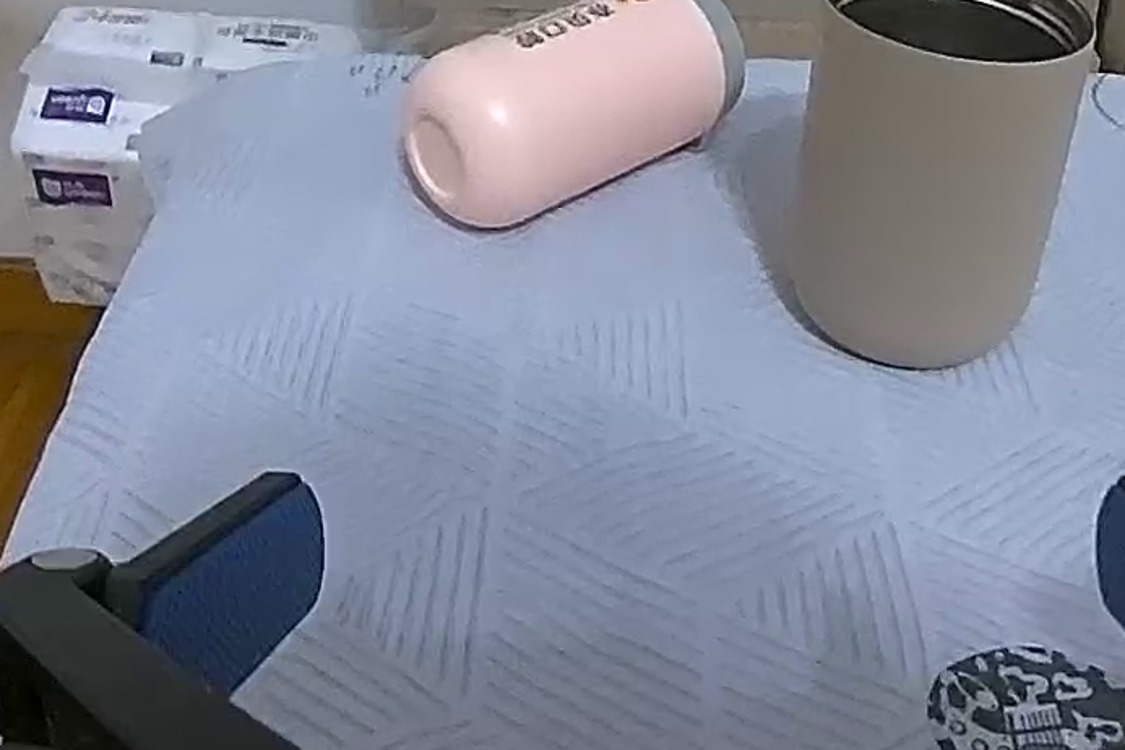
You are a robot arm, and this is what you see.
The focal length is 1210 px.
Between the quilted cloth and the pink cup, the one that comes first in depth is the quilted cloth.
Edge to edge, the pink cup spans 59 mm.
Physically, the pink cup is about 121 mm in length.
